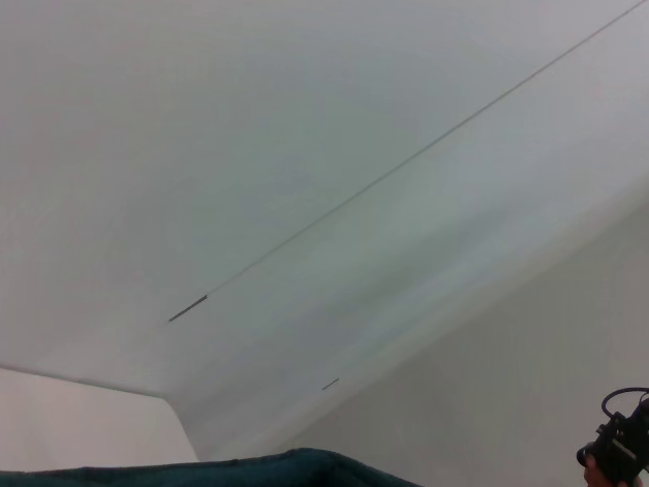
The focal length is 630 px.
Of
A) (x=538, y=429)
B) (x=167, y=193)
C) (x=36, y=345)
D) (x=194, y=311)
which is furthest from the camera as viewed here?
(x=538, y=429)

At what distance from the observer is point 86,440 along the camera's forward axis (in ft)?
1.851

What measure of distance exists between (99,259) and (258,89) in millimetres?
176

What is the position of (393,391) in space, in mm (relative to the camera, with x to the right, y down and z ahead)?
(167, 361, 1537)

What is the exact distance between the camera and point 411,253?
836mm

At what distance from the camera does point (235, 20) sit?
1.126ft

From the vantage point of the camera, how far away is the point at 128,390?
2.299 feet

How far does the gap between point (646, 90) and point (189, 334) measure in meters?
0.647

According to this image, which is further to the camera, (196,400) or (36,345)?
(196,400)

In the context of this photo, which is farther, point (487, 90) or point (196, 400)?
point (196, 400)

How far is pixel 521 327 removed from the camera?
1.537 metres

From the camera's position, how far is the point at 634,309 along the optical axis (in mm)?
1506

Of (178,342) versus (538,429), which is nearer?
(178,342)

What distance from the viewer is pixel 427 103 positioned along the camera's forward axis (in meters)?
0.530

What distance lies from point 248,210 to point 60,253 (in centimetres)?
14.9

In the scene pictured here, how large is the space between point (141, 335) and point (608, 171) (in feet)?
2.708

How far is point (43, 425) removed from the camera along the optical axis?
519 millimetres

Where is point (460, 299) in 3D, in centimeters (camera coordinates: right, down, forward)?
(27.4, 11.3, 127.5)

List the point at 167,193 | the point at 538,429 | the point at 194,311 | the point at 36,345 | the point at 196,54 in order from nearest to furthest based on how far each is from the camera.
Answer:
the point at 196,54 → the point at 167,193 → the point at 36,345 → the point at 194,311 → the point at 538,429

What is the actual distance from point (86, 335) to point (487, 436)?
1155 millimetres

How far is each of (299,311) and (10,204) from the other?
45.9cm

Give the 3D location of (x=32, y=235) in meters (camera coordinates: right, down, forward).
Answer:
(-0.185, -0.005, 0.401)

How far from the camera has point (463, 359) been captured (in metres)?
1.535
